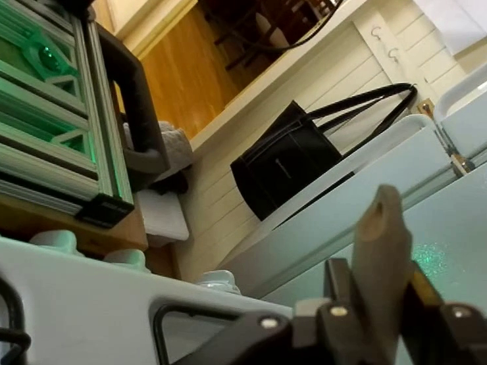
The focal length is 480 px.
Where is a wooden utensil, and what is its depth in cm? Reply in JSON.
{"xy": [380, 247], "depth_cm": 14.4}
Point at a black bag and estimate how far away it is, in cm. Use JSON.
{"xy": [283, 160], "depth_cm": 158.3}
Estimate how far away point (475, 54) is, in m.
1.38
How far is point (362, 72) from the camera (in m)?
1.60
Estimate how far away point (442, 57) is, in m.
1.44
